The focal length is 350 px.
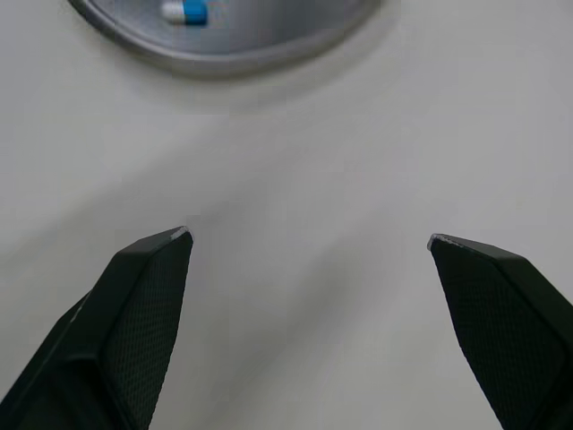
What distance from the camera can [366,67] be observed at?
0.619 ft

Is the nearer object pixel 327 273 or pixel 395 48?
pixel 327 273

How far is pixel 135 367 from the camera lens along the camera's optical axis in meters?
0.06

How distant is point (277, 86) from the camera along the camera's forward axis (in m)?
0.17

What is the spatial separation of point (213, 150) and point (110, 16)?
0.226 feet

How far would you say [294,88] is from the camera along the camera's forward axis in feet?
0.58

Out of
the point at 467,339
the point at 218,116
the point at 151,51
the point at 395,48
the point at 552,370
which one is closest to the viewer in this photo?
the point at 552,370

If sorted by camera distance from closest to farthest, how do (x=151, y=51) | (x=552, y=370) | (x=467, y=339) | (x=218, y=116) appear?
(x=552, y=370)
(x=467, y=339)
(x=151, y=51)
(x=218, y=116)

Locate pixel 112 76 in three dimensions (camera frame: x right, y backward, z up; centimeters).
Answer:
(-7.9, -15.5, 6.4)

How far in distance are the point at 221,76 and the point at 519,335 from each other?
15.8 cm

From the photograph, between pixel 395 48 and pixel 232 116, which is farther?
pixel 395 48

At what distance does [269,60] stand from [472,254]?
124mm

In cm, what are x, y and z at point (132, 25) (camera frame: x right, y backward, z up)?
(-7.2, -16.0, 9.0)

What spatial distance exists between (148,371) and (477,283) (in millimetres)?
74

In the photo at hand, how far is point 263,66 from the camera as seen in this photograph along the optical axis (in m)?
0.17

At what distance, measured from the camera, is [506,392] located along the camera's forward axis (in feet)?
0.23

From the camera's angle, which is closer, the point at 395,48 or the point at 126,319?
the point at 126,319

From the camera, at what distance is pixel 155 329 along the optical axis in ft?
0.24

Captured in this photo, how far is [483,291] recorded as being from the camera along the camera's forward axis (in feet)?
0.25

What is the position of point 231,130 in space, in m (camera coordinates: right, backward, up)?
(-0.026, -0.166, 0.042)

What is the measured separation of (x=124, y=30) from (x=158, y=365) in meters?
0.13

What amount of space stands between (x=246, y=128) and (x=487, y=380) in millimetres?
137

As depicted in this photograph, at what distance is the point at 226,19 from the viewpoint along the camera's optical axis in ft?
0.58
